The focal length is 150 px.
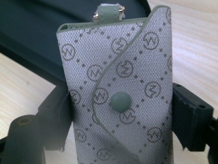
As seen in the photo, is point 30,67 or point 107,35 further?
point 30,67

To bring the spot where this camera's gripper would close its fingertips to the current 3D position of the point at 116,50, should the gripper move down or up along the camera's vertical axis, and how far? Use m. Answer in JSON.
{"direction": "up", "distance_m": 0.022}

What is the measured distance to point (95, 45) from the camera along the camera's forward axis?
71mm

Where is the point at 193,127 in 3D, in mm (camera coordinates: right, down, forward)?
(39, 21, 69)

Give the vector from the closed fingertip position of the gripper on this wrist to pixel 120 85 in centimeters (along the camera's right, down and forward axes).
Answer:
(0.0, -0.5, -3.9)

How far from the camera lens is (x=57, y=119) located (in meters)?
0.067

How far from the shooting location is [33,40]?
220 millimetres

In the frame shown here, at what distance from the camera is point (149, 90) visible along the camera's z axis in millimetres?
75

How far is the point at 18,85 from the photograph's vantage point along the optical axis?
234mm

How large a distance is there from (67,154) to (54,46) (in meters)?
0.165

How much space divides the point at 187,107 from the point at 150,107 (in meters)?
0.017

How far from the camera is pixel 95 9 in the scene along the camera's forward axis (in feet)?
0.645

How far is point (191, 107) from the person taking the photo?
0.227 feet

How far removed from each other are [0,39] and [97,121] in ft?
0.802

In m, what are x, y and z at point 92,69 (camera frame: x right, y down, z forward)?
(-0.008, -0.006, 0.073)

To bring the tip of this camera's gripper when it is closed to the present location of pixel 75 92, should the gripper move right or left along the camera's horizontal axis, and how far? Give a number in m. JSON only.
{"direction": "left", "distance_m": 0.023}

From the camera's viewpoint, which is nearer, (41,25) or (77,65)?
(77,65)

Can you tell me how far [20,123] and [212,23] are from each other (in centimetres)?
21.5

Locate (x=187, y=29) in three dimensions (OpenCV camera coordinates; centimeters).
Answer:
(9.6, -6.4, 18.2)

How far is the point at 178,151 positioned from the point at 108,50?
0.622ft

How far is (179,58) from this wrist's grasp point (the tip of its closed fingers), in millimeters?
117

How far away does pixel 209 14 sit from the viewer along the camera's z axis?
176 mm

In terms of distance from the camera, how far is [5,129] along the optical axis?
24.6 cm

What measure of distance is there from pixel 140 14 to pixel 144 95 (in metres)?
0.145

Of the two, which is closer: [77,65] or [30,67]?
[77,65]
